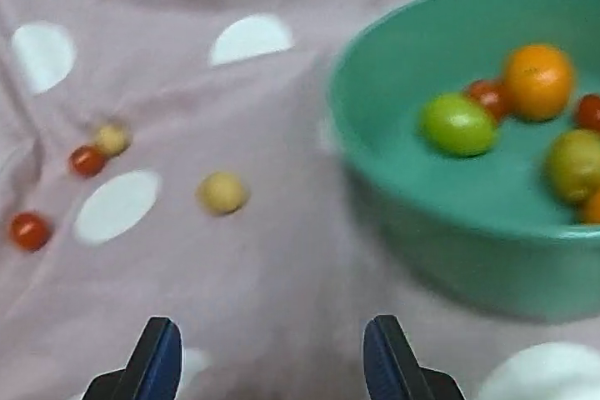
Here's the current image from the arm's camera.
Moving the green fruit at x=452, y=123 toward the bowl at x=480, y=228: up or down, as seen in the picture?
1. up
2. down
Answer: 2
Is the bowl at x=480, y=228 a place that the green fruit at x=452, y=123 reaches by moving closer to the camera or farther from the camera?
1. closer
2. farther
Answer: 1
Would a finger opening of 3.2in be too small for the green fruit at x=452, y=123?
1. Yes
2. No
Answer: 2
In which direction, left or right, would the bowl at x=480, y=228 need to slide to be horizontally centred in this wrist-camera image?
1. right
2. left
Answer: 2
